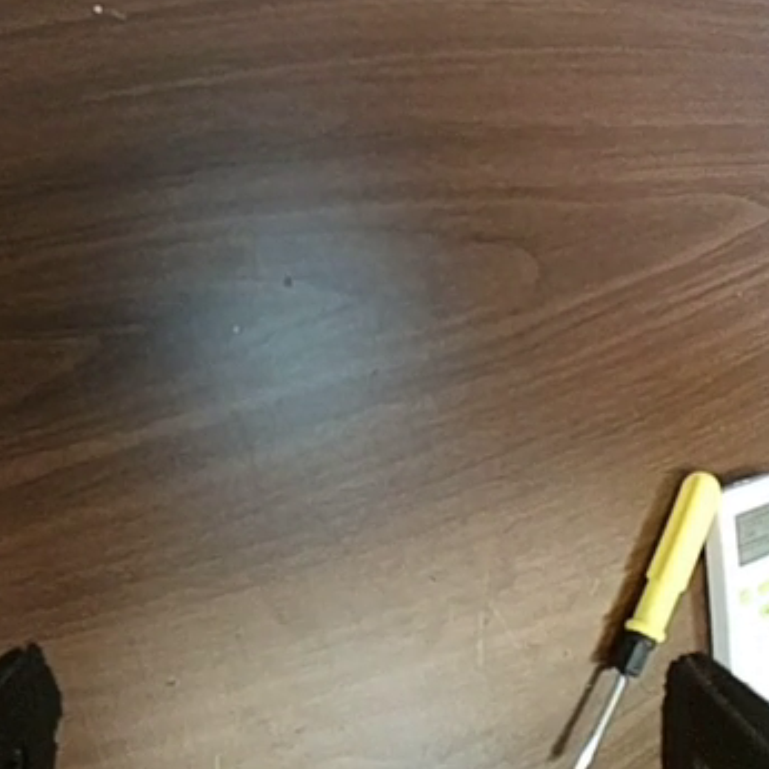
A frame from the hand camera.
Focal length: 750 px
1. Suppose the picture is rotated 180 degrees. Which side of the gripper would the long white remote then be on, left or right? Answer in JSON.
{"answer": "left"}
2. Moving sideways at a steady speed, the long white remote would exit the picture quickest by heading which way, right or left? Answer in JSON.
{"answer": "right"}
